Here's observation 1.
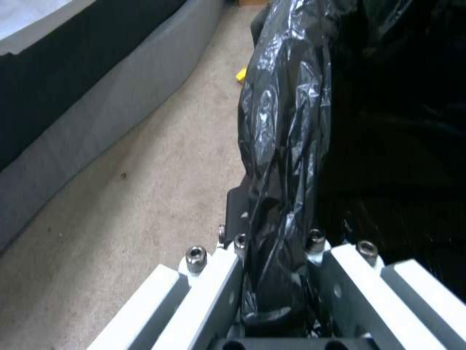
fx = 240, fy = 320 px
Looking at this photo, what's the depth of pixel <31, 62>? Approx. 47.4 cm
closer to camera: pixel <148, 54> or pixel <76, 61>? Pixel <76, 61>
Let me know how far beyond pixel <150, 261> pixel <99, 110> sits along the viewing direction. Approx. 17.9 cm
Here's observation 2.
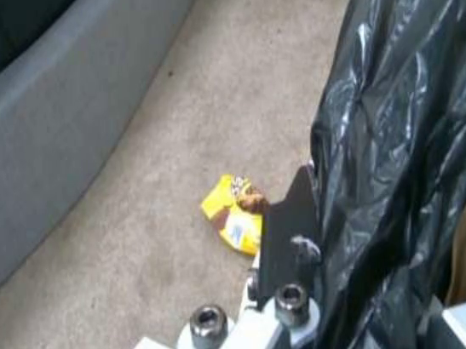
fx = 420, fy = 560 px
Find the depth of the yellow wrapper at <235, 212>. Approx. 56.5 cm
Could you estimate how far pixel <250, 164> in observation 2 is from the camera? Approx. 65.4 cm
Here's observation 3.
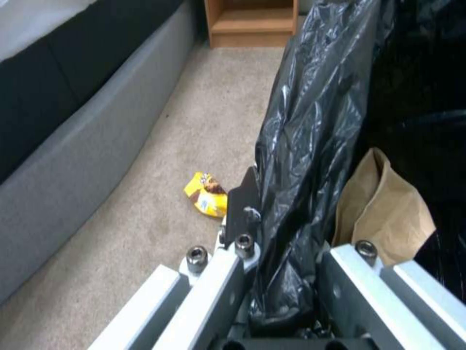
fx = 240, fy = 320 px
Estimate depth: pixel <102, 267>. Approx. 52.6 cm
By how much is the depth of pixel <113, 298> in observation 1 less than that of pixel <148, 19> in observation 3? 26.3 cm
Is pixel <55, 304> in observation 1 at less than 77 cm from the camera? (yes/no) Yes
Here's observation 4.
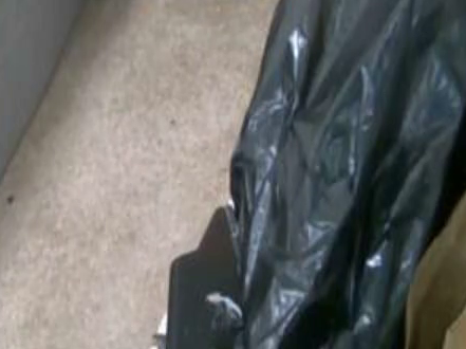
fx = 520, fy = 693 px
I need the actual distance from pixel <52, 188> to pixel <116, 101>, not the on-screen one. Approx. 15.0 cm
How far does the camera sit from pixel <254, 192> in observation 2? Approx. 57.7 cm
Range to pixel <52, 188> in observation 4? Approx. 67.3 cm
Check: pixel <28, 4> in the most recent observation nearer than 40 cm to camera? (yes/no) No
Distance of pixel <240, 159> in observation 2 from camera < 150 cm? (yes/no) Yes
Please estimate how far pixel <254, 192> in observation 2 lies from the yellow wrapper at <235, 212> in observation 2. Approx. 3.5 cm
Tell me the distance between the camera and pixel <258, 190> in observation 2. Approx. 57.7 cm
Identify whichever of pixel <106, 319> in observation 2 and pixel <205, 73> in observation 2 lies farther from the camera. Pixel <205, 73> in observation 2
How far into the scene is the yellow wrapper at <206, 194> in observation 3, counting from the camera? Approx. 57.1 cm
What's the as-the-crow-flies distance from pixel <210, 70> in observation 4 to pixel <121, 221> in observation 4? Approx. 24.9 cm
